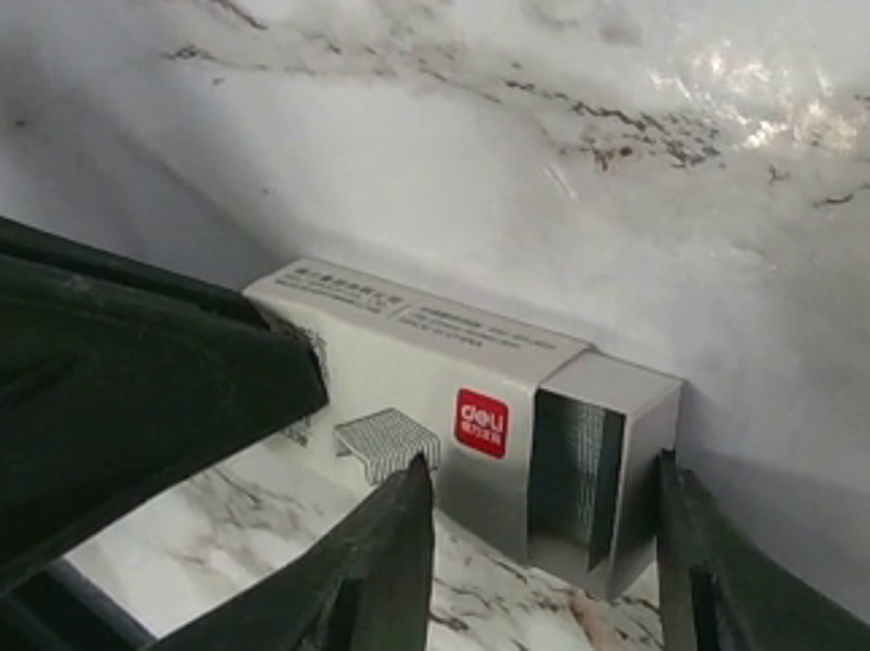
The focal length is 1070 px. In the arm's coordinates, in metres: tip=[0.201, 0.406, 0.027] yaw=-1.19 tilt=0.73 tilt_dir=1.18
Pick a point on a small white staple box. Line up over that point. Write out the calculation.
Small white staple box: at (539, 433)
Where the gripper would land: (542, 496)
Error right in the picture ≈ 0.001 m
Error up in the picture ≈ 0.009 m
Picture right, in the arm's axes = (cos(yaw), sin(yaw)) = (cos(-1.19), sin(-1.19)) = (0.372, -0.928)
Picture up, in the arm's axes = (-sin(yaw), cos(yaw)) = (0.928, 0.372)
Move = error right × picture right + error up × picture up = 0.001 × (0.372, -0.928) + 0.009 × (0.928, 0.372) = (0.009, 0.002) m
Target = tip + move = (0.201, 0.406) + (0.009, 0.002) = (0.210, 0.408) m
Length of the move = √(0.009² + 0.002²) = 0.009 m
Lined up to begin with (within 0.02 m)? 0.009 < 0.02, so yes
